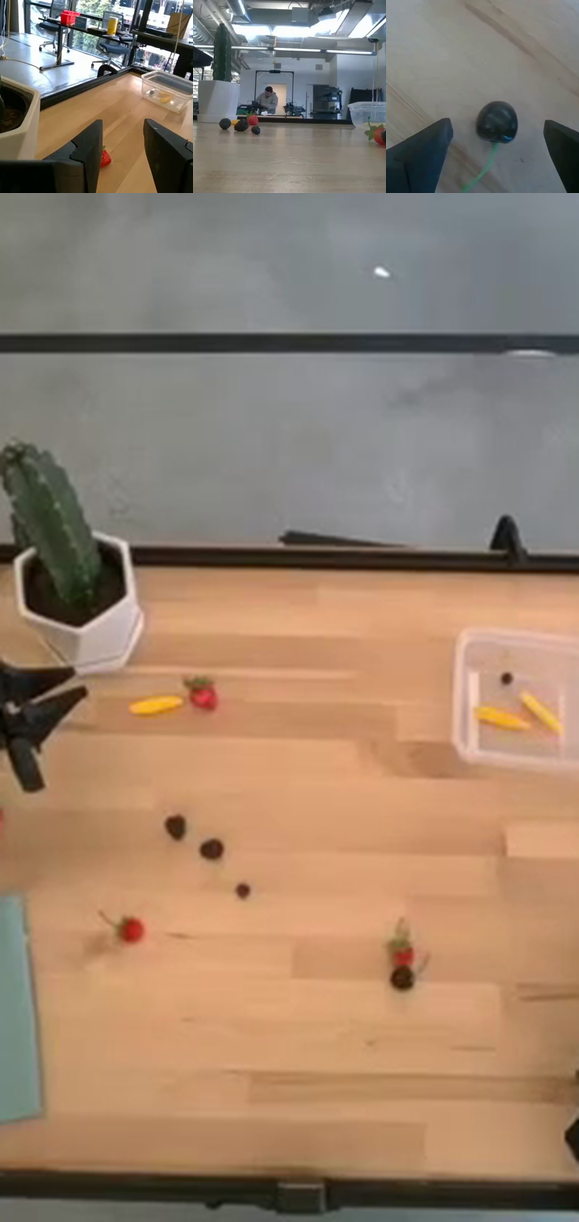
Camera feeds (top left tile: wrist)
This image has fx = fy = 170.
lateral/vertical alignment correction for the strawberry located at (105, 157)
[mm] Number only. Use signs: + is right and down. -14, 141
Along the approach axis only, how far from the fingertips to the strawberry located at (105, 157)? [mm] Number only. 146
